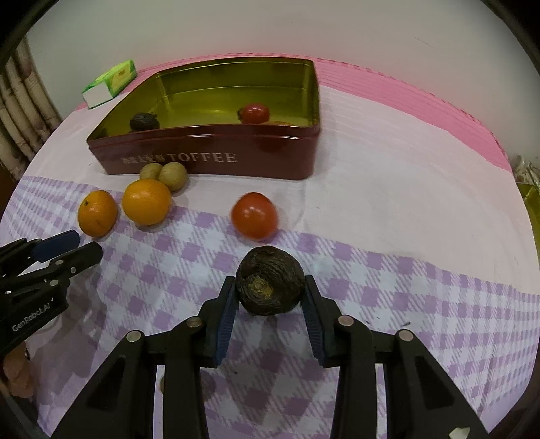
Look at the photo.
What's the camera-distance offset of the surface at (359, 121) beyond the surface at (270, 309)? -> The depth offset of the surface at (359, 121) relative to the surface at (270, 309) is 10.5 cm.
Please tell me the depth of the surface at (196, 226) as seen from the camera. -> Along the camera's viewing axis, the surface at (196, 226) is 14.9 cm out.
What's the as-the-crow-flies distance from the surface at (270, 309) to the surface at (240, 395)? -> Between the surface at (270, 309) and the surface at (240, 395), the distance is 6.2 cm.
